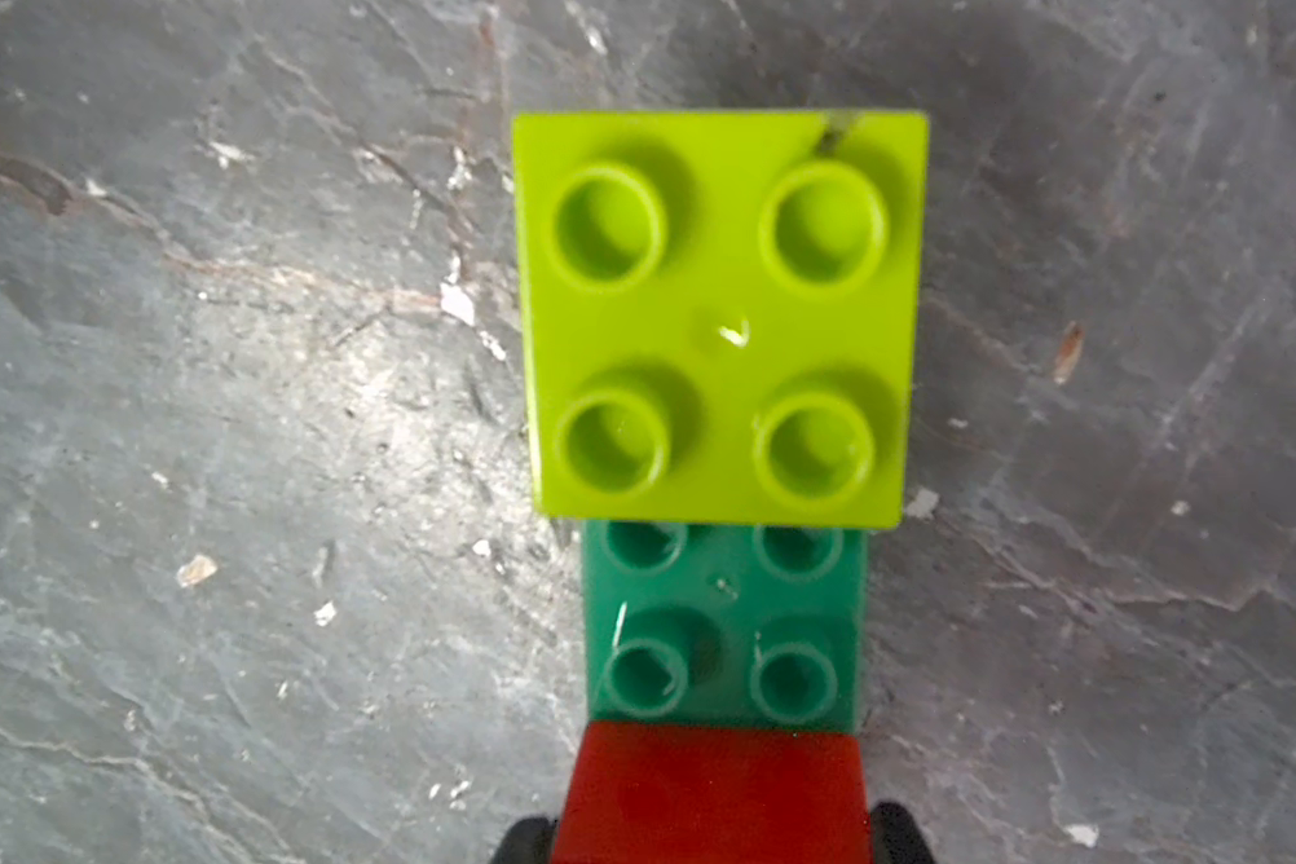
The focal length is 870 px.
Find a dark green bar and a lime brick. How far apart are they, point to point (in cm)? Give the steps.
Dark green bar: at (724, 622), depth ≈ 9.2 cm
Lime brick: at (715, 313), depth ≈ 7.6 cm
Offset in the image plane ≈ 2.9 cm
Depth offset = 9.2 - 7.6 = 1.6 cm
Distance = sqrt(offset in the image plane^2 + depth offset^2) = sqrt(2.9^2 + 1.6^2) = 3.3 cm
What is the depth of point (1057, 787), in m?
0.122
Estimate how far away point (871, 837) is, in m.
0.084
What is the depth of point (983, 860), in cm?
12.6
